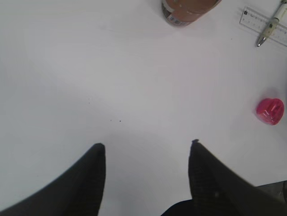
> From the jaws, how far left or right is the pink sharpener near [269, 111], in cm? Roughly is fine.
19 cm to the right
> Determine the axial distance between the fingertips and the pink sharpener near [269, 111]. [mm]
217 mm
